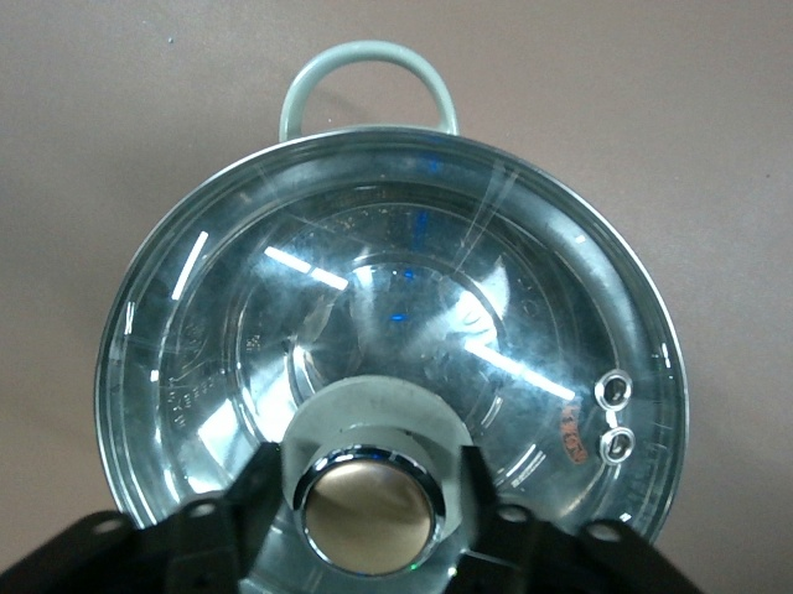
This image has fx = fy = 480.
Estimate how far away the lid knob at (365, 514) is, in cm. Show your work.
Real size ≈ 3.9 cm
Edge pixels: (316, 479), (419, 553)
Apparent size = √((419 - 316)² + (553 - 479)²) = 127 px
Depth = focal length · real size / apparent size = 480 · 3.9 / 127 = 14.7 cm
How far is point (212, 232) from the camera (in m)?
0.188
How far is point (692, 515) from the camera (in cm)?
33.6
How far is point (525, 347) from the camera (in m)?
0.206
